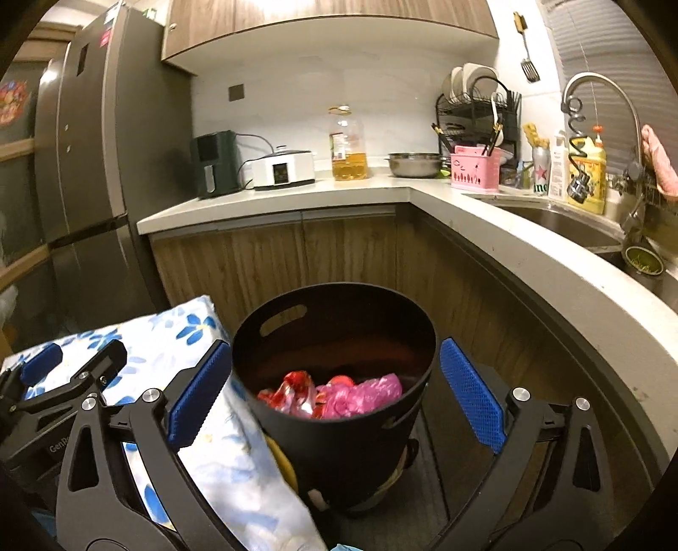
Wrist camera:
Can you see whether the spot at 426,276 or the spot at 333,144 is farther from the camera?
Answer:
the spot at 333,144
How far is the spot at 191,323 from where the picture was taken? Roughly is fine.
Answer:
about 44 cm
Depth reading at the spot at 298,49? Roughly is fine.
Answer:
about 97 cm
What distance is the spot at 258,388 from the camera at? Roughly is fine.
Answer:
about 30 cm
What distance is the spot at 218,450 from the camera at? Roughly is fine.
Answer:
about 21 cm
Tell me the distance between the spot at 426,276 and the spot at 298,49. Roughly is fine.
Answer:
about 128 cm
